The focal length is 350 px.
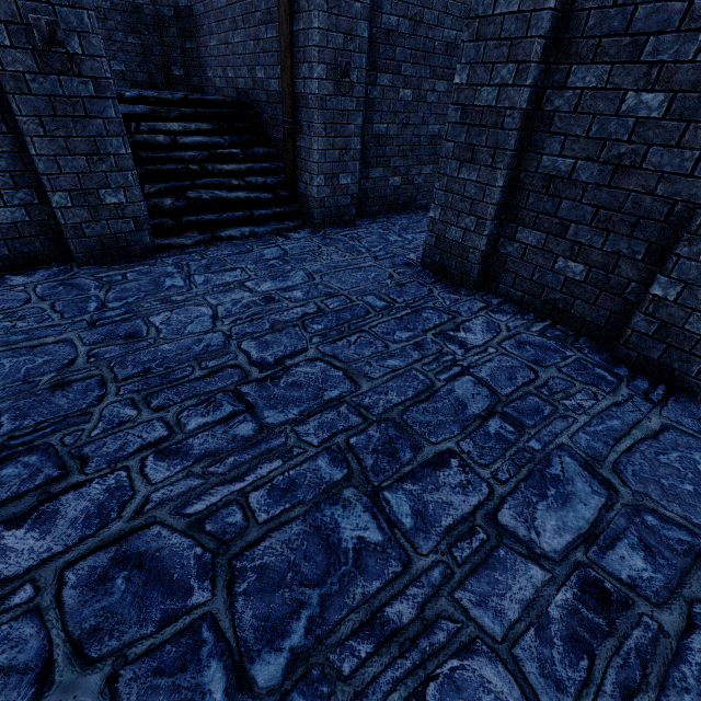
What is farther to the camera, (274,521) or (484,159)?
(484,159)

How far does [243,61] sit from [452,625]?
30.8 feet

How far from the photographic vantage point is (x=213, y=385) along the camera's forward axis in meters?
2.98

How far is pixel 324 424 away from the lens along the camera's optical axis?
270cm

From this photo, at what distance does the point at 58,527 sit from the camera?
6.45 ft

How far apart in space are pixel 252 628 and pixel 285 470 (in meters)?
0.86

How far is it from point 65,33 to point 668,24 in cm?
557

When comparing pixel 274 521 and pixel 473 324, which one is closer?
pixel 274 521

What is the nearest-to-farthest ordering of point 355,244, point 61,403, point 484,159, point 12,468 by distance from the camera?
point 12,468 < point 61,403 < point 484,159 < point 355,244

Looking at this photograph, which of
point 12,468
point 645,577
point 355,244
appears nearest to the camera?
point 645,577

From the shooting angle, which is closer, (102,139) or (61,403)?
(61,403)

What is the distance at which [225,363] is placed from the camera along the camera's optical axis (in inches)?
127

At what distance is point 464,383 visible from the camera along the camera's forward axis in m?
3.20

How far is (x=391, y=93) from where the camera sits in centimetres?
645

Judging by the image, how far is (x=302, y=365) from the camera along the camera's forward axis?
10.7 ft

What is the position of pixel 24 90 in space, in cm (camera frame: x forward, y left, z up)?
(364, 338, 270)

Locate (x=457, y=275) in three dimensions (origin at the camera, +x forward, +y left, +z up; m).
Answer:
(4.91, -1.49, 1.05)

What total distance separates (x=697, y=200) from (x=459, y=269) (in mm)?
2369

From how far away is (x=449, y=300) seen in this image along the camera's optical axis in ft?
14.9

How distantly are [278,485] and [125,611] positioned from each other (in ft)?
3.04

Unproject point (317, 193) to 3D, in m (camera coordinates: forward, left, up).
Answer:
(6.22, 0.59, 2.79)

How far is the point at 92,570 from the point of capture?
181 cm

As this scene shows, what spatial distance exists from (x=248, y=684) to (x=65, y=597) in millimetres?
998
